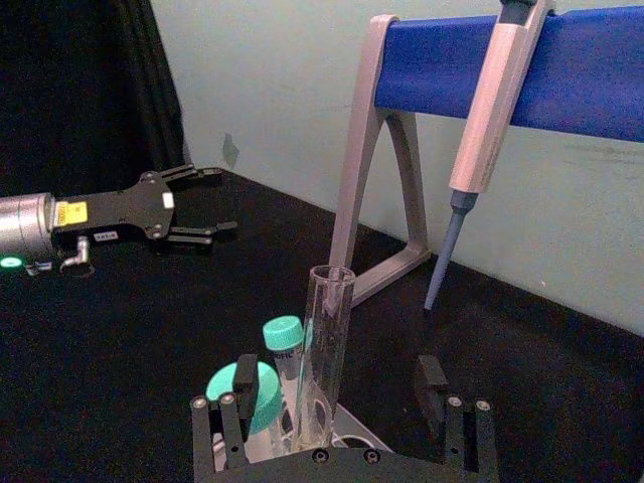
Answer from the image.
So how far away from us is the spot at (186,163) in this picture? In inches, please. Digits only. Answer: 38.9
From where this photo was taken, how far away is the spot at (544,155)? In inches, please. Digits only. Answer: 14.5
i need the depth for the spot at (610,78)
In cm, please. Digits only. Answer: 21.9
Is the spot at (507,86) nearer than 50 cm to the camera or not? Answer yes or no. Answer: Yes.
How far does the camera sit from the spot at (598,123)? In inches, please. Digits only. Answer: 8.9
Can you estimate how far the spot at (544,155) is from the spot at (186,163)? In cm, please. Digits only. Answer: 83.1
